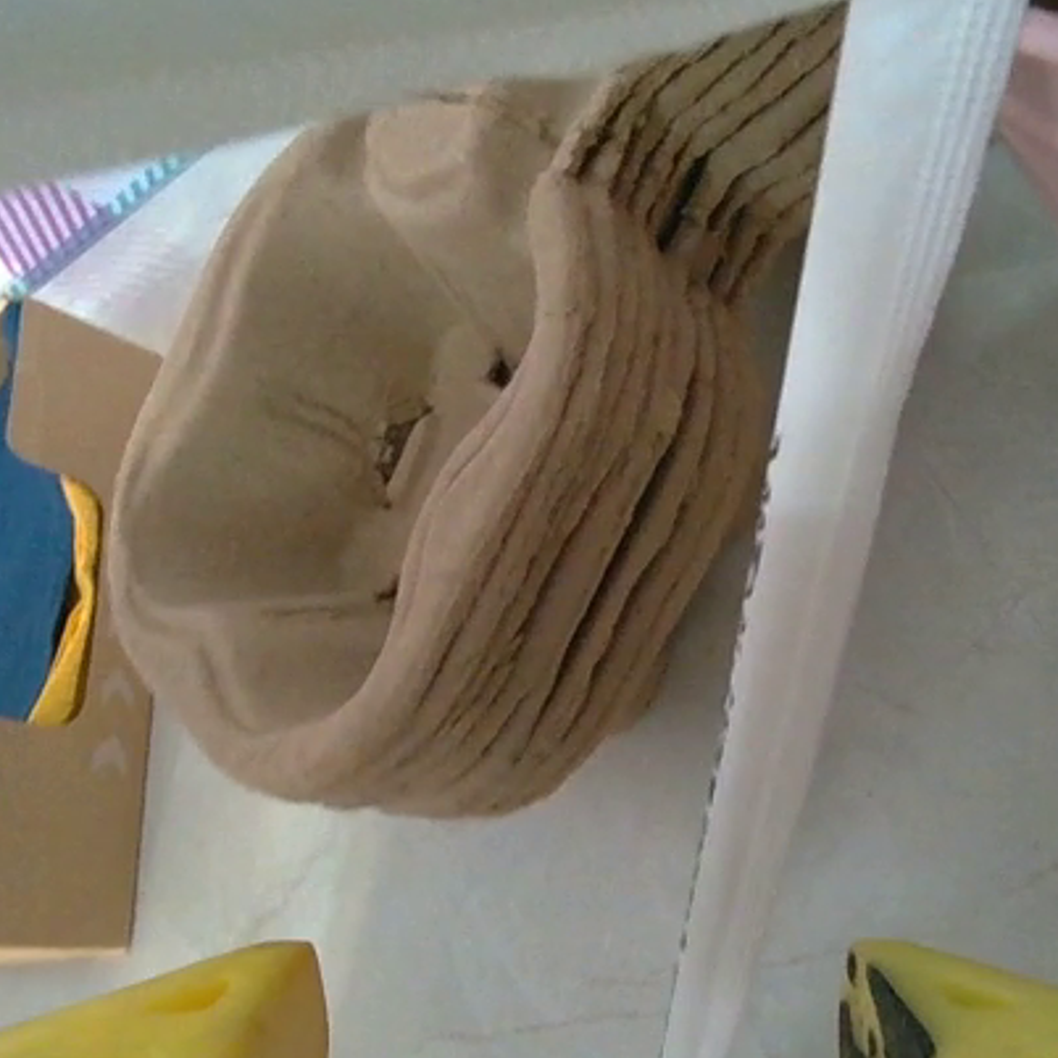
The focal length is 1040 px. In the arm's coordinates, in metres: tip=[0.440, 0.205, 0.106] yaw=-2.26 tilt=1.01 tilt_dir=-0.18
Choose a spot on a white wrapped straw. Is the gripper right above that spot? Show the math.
White wrapped straw: at (788, 627)
Where the gripper would land: (946, 995)
Offset right in the image ~ 0.022 m (measured parallel to the ground, though from here the point appears left of the landing spot)
Offset up in the image ~ 0.032 m
Image right, in the arm's axes = (cos(yaw), sin(yaw)) = (cos(-2.26), sin(-2.26)) = (-0.636, -0.772)
Image up, in the arm's axes = (-sin(yaw), cos(yaw)) = (0.772, -0.636)
Move = offset right * image right + offset up * image up = 0.022 * (-0.636, -0.772) + 0.032 * (0.772, -0.636) = (0.011, -0.037) m
Goal = tip + move = (0.440, 0.205) + (0.011, -0.037) = (0.451, 0.168) m
Length of the move = sqrt(0.011**2 + (-0.037)**2) = 0.039 m
Lined up (within 0.02 m)? 0.039 >= 0.02, so no
